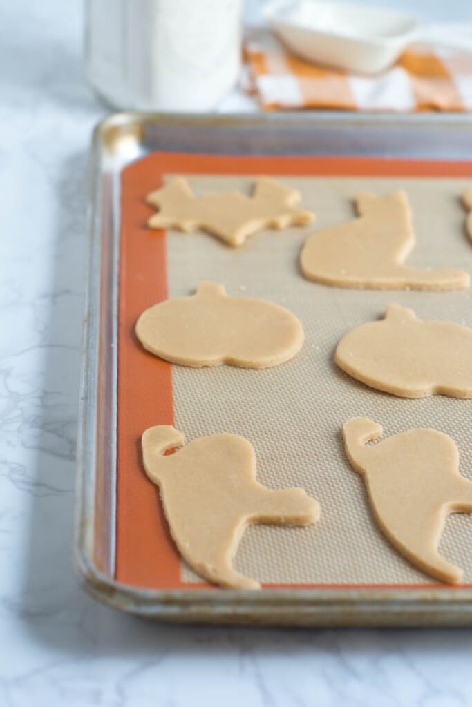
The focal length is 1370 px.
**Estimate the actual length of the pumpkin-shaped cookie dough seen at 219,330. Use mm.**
80

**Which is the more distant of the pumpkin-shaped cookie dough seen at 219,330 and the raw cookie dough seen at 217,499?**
pumpkin-shaped cookie dough

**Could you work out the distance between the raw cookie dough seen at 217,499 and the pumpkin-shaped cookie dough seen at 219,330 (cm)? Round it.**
11

